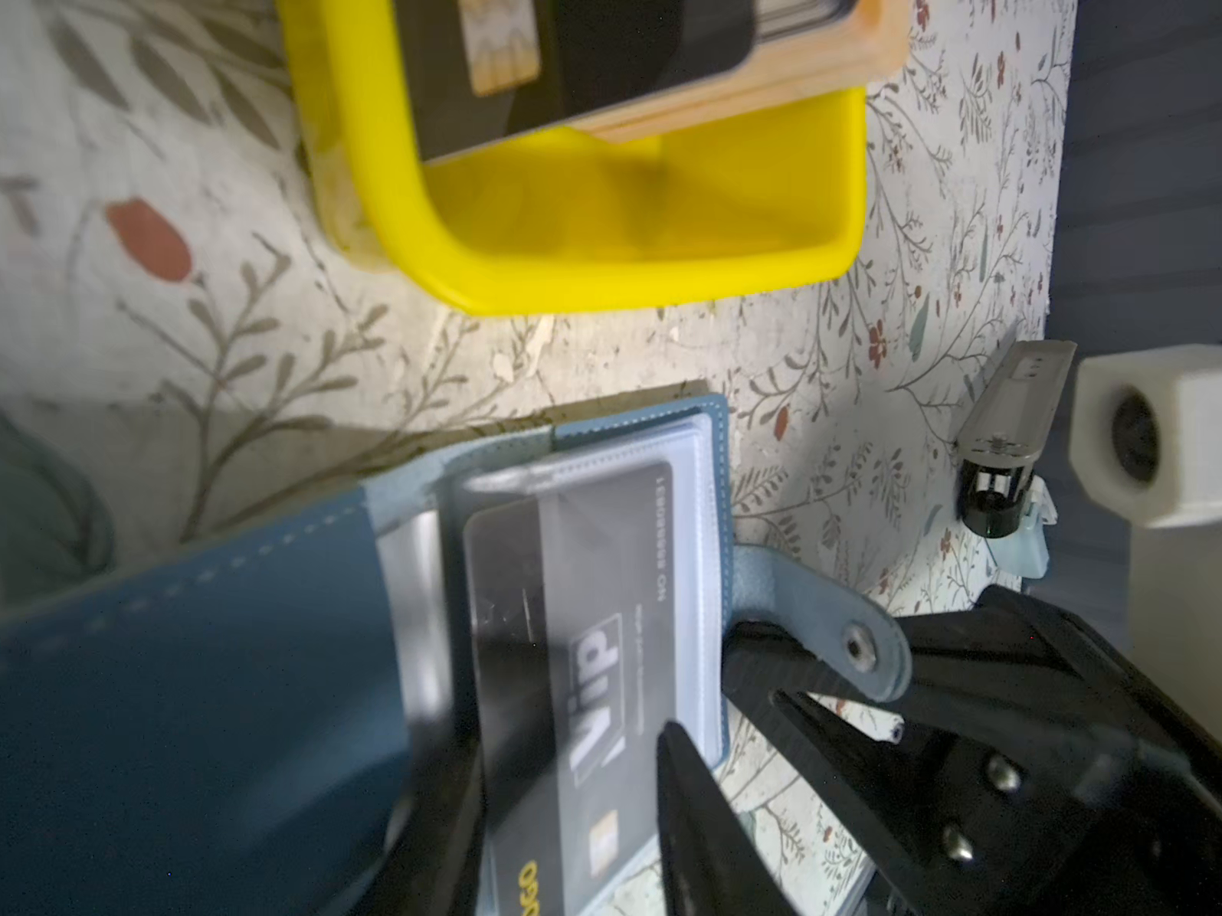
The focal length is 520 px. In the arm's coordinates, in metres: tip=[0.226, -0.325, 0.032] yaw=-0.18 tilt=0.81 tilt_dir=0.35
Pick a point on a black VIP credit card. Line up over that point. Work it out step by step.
Black VIP credit card: pixel (576, 606)
Spot straight below the gripper: (554, 741)
Offset right in the picture: about 0.006 m
Offset up in the picture: about 0.022 m
Picture right, in the arm's axes = (cos(yaw), sin(yaw)) = (cos(-0.18), sin(-0.18)) = (0.984, -0.179)
Picture up, in the arm's axes = (-sin(yaw), cos(yaw)) = (0.179, 0.984)
Move = offset right * picture right + offset up * picture up = 0.006 * (0.984, -0.179) + 0.022 * (0.179, 0.984) = (0.010, 0.021) m
New position = tip + move = (0.226, -0.325) + (0.010, 0.021) = (0.236, -0.304) m
Length of the move = sqrt(0.010^2 + 0.021^2) = 0.023 m
Lined up before moving (within 0.02 m)? 0.023 >= 0.02, so no
